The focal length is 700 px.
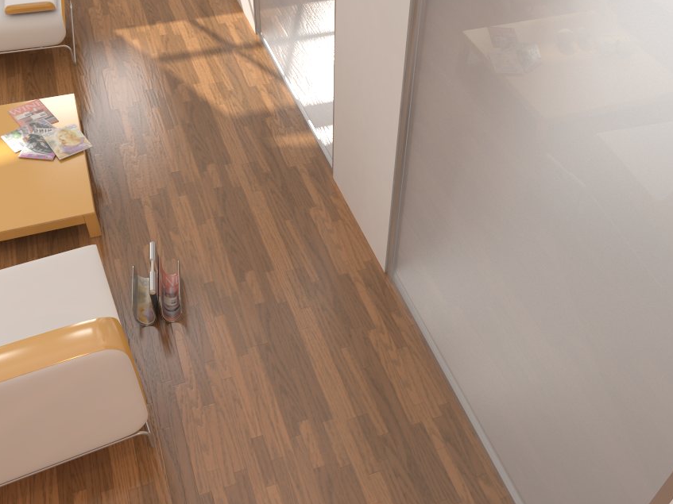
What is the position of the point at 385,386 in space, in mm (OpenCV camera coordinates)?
(194, 526, 2776)

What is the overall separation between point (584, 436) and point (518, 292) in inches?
17.2

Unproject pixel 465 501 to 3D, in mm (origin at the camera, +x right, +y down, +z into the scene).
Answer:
(448, 866, 2457)

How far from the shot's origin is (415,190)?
8.67 ft

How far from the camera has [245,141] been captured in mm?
3844

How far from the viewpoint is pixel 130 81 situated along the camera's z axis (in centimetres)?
423

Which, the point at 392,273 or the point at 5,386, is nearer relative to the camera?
the point at 5,386

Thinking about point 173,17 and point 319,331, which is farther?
point 173,17

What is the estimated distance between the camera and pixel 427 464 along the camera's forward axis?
255cm

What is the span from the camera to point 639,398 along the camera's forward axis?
1622 mm

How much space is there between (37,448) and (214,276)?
3.63 feet

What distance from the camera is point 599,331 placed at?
171 cm

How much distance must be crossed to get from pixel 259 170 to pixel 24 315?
148cm

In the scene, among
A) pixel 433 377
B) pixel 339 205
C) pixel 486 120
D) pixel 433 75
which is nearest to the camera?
pixel 486 120

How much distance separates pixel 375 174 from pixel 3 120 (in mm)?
2034

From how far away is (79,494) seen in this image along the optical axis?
2.46 metres

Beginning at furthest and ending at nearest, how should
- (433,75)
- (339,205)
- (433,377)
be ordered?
(339,205)
(433,377)
(433,75)

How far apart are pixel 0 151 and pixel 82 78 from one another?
926 millimetres

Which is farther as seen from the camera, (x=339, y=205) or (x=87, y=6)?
(x=87, y=6)

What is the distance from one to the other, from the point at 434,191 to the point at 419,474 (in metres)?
1.01

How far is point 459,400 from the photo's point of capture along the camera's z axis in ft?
8.86

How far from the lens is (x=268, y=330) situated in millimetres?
2957

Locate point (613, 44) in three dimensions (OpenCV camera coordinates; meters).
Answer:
(0.57, -0.43, 1.42)
